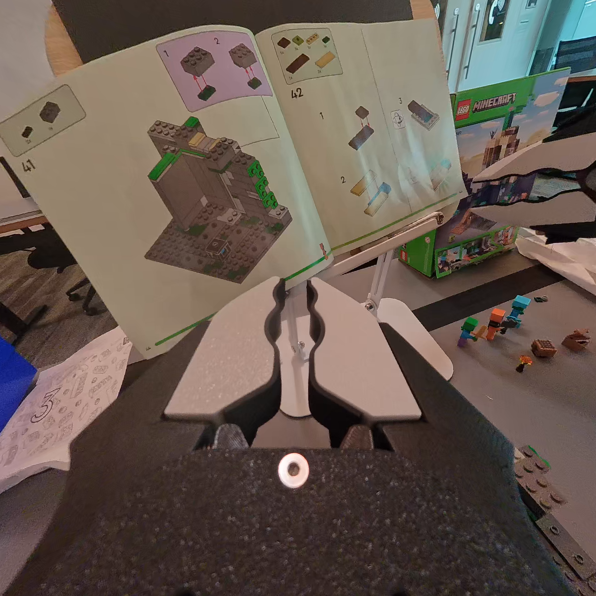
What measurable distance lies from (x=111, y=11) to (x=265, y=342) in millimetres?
228

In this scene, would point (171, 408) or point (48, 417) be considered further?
point (48, 417)

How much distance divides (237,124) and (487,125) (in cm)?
35.6

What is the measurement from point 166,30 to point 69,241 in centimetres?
15.2

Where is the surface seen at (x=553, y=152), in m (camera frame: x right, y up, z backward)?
(0.218, 0.124, -0.214)

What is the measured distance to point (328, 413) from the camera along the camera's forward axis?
7.1cm

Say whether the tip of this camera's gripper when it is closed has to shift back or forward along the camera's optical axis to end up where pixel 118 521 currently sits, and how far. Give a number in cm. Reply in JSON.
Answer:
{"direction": "back", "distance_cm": 10.2}

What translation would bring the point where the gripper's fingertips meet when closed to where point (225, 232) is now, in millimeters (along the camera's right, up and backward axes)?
(-52, 39, -41)

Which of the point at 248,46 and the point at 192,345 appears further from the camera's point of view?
the point at 248,46

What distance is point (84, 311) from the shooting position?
1.880m

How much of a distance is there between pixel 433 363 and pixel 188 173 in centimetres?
33.6

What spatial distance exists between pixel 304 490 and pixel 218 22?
266 millimetres

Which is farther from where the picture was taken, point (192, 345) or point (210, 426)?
point (192, 345)

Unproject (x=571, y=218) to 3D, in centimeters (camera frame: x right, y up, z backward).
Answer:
(23.9, 7.0, -21.9)

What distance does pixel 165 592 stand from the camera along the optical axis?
0.036m

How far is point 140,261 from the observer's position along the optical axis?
17.5 centimetres

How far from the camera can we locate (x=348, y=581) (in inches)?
1.45

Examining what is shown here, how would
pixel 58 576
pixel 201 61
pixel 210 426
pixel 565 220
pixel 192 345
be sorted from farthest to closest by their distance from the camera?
pixel 565 220
pixel 201 61
pixel 192 345
pixel 210 426
pixel 58 576

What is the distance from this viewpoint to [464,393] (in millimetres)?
289

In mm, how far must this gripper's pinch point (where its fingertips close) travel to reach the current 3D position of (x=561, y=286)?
482

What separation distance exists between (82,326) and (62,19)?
2132 millimetres

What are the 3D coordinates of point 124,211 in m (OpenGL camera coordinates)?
(-0.117, 0.058, -0.168)

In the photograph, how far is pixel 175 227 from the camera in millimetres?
178

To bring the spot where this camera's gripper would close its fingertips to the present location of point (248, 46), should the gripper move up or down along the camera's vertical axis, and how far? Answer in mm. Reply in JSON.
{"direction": "up", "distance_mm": 171}

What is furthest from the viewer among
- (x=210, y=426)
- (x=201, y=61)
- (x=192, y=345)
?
(x=201, y=61)

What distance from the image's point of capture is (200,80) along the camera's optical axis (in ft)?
0.553

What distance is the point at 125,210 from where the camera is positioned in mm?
168
